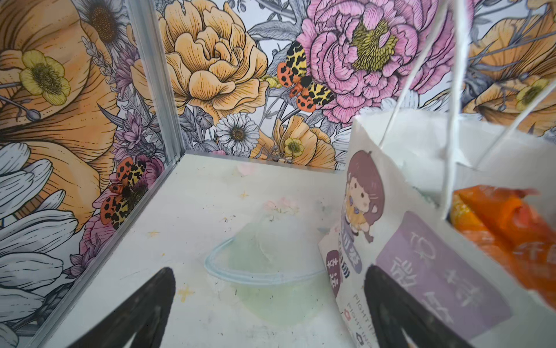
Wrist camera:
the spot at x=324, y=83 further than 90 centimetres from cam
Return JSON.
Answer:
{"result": false}
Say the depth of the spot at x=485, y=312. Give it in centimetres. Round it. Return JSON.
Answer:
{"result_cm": 12}
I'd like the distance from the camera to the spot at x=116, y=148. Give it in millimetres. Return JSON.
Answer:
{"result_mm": 404}
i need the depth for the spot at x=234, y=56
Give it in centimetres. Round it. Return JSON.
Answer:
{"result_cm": 45}
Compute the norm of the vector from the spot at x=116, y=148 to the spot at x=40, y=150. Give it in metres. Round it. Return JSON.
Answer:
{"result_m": 0.13}
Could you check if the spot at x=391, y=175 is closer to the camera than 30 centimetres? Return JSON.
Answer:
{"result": true}
